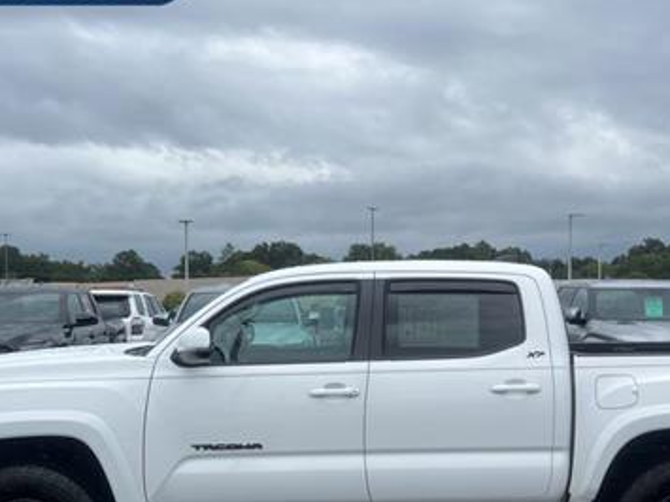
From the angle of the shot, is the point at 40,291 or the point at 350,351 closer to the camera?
the point at 350,351

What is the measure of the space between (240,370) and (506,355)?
57.4 inches

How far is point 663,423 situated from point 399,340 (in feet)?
4.93

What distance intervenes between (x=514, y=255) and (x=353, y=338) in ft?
55.8

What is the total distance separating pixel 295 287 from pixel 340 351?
0.48m

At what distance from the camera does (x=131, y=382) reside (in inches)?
210

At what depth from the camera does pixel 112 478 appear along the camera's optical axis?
524 cm

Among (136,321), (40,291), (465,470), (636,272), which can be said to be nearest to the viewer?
(465,470)

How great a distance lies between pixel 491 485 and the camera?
5.24m

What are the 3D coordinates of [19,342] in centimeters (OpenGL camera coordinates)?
(-354, -104, -1111)

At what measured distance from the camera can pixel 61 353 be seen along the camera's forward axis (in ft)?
19.4

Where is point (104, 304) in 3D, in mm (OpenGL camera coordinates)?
(-4619, -1095, -19882)

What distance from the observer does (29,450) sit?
544 centimetres

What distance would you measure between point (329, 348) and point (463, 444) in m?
0.90

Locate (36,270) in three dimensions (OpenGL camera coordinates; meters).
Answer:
(-19.53, -1.36, -65.17)

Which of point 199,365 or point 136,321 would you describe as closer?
point 199,365

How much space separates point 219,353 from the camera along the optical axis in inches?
214

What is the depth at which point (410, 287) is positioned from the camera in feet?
18.3

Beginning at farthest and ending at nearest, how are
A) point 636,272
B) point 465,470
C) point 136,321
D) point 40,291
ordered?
point 636,272, point 136,321, point 40,291, point 465,470

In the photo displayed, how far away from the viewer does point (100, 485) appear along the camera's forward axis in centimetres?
551

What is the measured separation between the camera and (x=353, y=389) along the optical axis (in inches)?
207

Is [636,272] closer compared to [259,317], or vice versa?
[259,317]

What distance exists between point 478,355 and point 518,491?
769 mm
